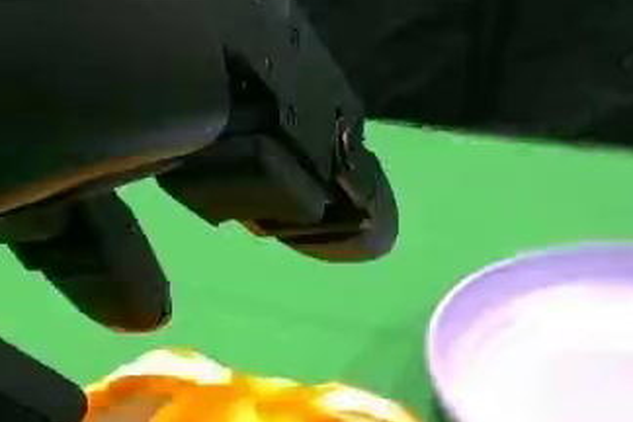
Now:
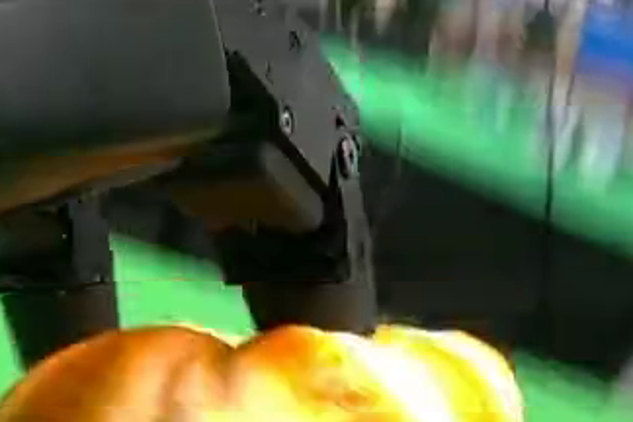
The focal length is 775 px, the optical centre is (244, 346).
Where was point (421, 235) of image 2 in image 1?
out of view
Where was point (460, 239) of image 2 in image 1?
out of view
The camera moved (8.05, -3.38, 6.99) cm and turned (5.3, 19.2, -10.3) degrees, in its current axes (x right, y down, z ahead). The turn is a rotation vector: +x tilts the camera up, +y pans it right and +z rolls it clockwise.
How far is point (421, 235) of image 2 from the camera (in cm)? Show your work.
Match in image 1: out of view, so can't triangulate
Depth ≈ 106.0 cm
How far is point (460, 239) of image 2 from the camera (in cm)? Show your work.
Match in image 1: out of view, so can't triangulate
Depth ≈ 105.3 cm
